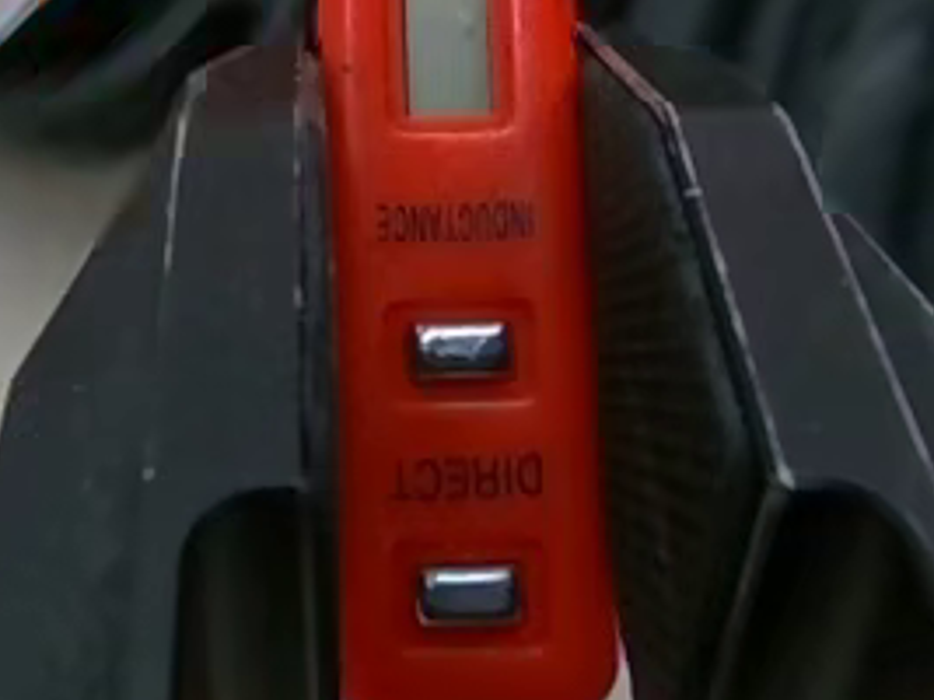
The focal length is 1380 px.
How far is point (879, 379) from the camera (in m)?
0.06
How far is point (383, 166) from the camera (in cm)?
8.1
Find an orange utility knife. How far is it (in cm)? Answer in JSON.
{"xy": [480, 610], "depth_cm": 7.6}
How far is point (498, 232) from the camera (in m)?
0.08
